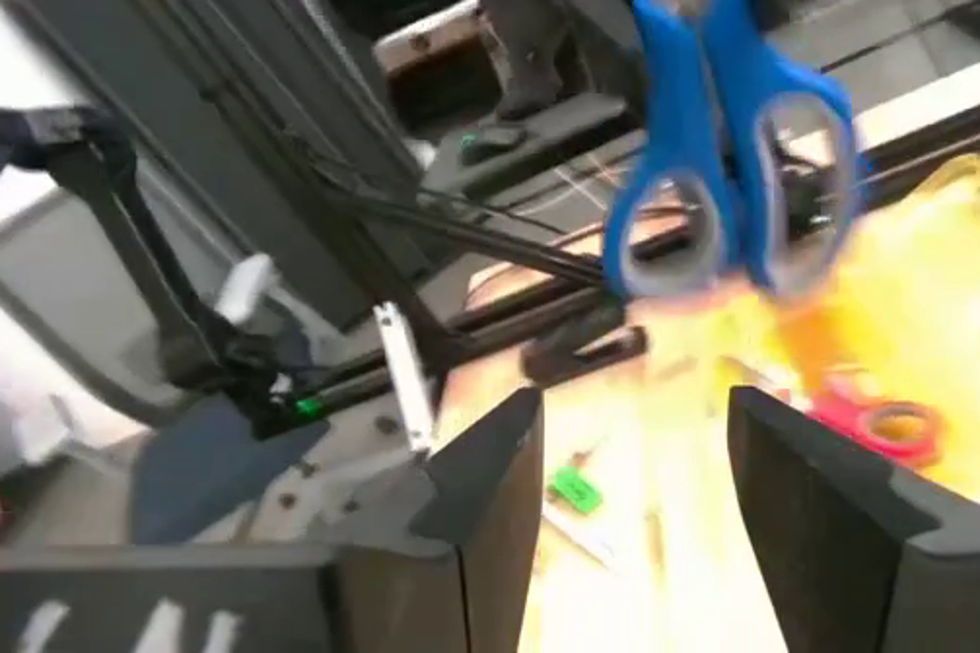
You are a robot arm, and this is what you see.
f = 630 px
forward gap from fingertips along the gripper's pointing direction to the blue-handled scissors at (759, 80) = 66 millimeters
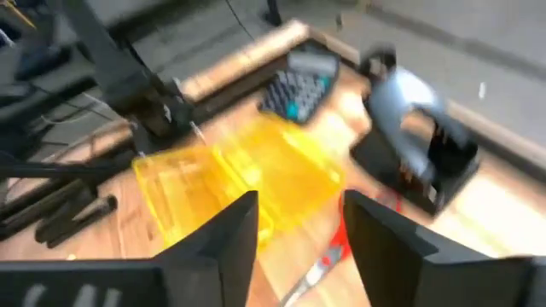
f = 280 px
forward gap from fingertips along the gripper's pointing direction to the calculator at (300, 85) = 424 millimeters
